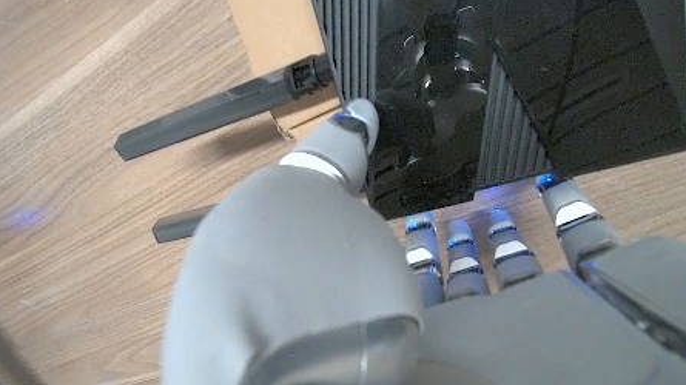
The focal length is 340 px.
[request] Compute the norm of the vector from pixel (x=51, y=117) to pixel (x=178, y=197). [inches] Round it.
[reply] 6 inches
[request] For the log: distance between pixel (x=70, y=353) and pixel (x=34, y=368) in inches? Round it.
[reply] 4 inches
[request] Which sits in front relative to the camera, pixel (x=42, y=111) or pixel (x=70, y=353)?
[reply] pixel (x=42, y=111)
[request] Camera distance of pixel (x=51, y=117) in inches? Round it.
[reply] 14 inches
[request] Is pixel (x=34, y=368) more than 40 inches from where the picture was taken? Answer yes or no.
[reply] no
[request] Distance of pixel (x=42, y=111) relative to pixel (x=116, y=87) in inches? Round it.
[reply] 4 inches
